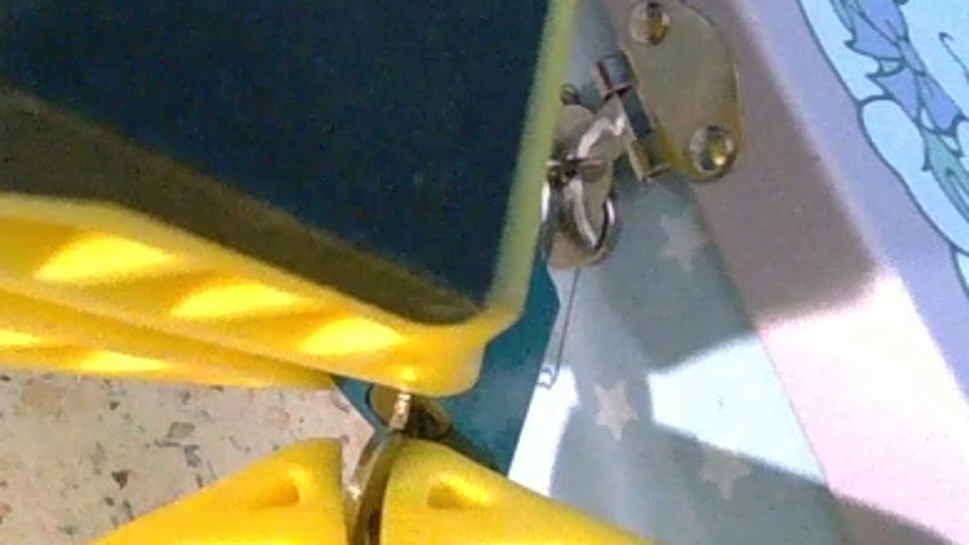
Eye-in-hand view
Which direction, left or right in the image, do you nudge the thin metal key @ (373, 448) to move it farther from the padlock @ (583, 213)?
left
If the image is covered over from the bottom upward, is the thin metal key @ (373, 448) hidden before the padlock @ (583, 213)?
yes
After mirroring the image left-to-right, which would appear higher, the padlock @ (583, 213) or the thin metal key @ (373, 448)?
the padlock
